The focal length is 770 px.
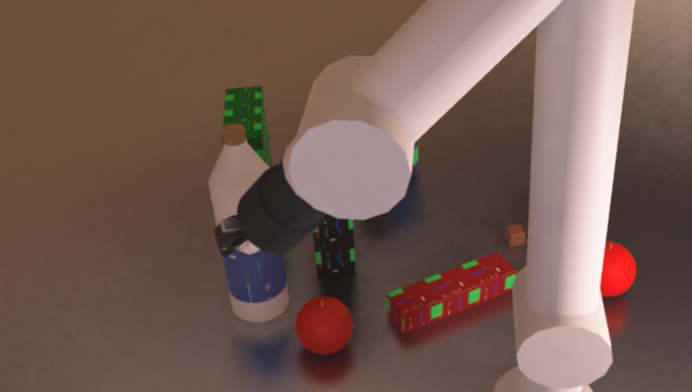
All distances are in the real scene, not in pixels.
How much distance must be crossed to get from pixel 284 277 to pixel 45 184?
1.941ft

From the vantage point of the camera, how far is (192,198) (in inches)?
55.30

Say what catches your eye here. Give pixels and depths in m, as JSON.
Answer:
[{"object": "box", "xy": [450, 291], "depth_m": 1.124}, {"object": "bottle", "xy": [244, 271], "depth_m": 1.089}, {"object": "cube", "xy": [515, 235], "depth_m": 1.243}]

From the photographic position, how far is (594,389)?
1.024 meters

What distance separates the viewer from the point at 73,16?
2.085m

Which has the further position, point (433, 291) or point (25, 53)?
point (25, 53)

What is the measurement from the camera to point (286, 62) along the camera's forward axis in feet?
5.947

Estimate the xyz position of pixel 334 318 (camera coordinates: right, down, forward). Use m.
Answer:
(-0.016, 0.167, 1.054)

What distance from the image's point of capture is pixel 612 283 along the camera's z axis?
111.3cm

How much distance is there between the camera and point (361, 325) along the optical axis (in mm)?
1135

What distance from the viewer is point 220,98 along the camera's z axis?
1.692 m

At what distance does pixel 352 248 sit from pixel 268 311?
0.520 feet

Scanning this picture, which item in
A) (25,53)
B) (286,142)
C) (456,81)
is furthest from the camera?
(25,53)

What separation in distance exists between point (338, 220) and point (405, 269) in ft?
0.511

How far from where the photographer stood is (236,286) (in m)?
1.115

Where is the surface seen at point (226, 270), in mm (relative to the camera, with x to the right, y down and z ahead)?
(-173, 108, 1115)

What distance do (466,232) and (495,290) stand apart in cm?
15.8

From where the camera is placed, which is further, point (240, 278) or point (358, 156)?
point (240, 278)
